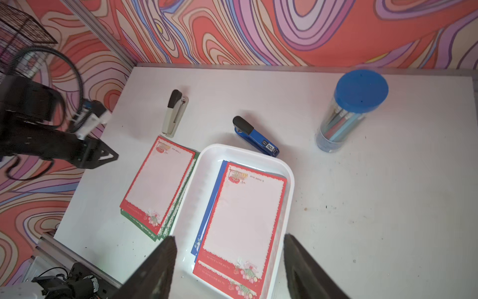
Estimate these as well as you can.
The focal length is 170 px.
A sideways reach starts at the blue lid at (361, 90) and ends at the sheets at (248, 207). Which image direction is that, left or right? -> left
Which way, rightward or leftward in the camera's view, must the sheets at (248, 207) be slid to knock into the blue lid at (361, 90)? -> rightward
